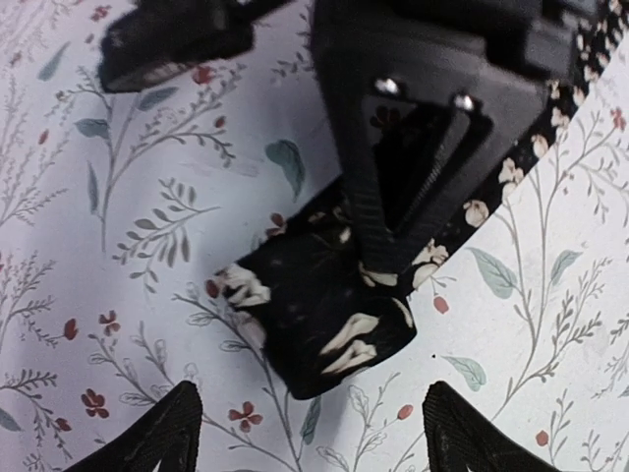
the small roll seen at 314,325/point 249,115 farther from lens: Point 249,115
nearer to lens (point 255,311 / point 447,29): Point 447,29
camera depth of point 569,199: 5.5 inches
depth of point 395,324: 4.0 inches
farther from viewpoint point 71,453 vs point 380,18: Point 71,453
